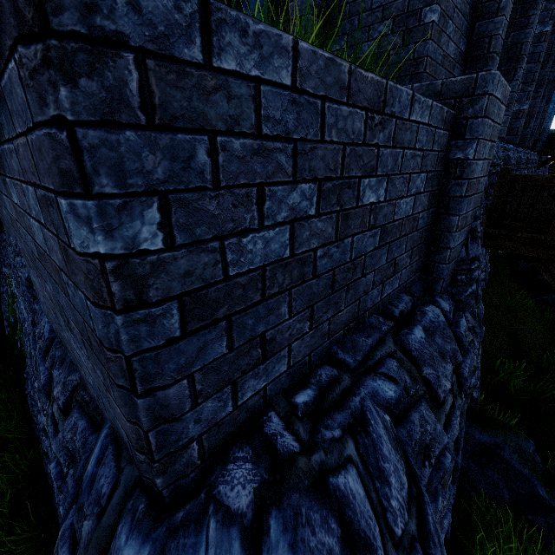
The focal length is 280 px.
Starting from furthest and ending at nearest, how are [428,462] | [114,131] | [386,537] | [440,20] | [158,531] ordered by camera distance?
1. [440,20]
2. [428,462]
3. [386,537]
4. [158,531]
5. [114,131]

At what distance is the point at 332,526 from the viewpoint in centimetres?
128

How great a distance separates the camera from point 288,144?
1252 mm

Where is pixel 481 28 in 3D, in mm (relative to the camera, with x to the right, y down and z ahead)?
(3427, -4183, 4656)

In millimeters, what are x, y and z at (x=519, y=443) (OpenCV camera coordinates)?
(3063, 2106, 3520)

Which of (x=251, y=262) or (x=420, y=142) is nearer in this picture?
(x=251, y=262)

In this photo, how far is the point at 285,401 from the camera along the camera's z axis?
173cm

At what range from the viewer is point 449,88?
2770mm

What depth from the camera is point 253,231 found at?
1.24 meters

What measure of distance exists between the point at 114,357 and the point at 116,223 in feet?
1.75

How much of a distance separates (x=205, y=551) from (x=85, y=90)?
5.44ft

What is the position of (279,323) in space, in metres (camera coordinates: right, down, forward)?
(0.01, 0.26, 1.57)

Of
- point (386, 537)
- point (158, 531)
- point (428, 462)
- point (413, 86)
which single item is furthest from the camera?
point (413, 86)

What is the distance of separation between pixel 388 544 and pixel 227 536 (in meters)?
0.75

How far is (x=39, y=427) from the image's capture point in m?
5.23

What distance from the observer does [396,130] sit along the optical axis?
6.45 ft

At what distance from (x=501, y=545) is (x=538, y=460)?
1.13 meters

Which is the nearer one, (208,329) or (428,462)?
(208,329)

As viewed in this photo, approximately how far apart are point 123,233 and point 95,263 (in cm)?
14

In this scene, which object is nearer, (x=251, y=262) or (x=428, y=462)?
(x=251, y=262)

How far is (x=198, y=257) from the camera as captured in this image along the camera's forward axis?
42.1 inches

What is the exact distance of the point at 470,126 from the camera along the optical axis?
2738 millimetres

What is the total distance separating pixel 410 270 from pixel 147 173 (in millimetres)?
2907
